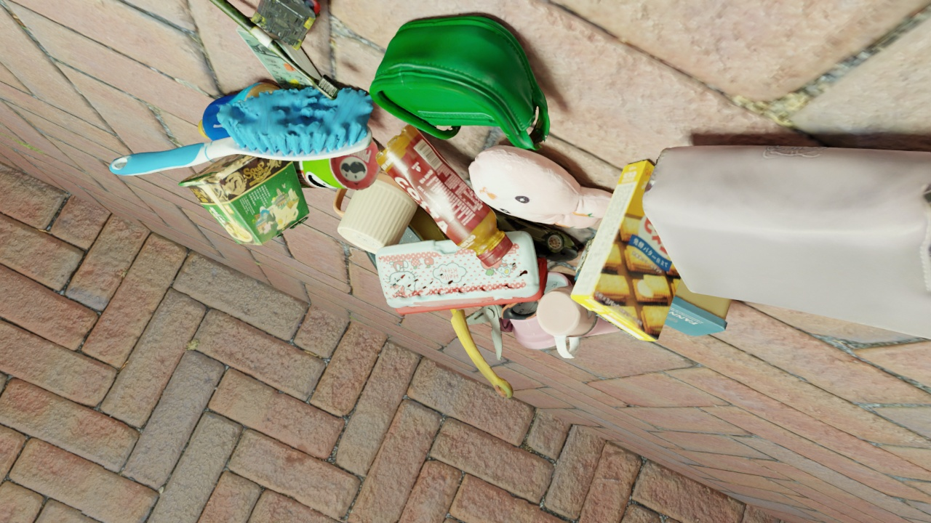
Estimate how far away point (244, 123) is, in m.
0.700
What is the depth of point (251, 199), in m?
0.786
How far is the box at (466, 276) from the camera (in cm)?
82.5
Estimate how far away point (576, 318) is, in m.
0.822
